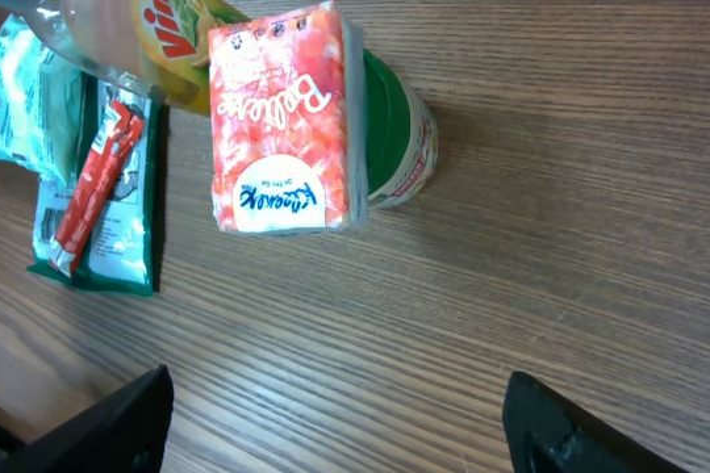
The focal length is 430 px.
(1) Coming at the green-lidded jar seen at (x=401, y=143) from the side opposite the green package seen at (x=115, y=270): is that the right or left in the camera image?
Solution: Right.
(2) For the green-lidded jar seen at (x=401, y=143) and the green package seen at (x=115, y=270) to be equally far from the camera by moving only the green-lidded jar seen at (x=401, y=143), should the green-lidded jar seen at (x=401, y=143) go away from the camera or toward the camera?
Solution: Away from the camera.
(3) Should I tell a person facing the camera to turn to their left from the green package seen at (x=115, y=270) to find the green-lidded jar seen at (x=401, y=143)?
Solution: Yes.
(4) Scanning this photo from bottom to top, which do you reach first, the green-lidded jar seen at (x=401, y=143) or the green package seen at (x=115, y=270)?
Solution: The green package.
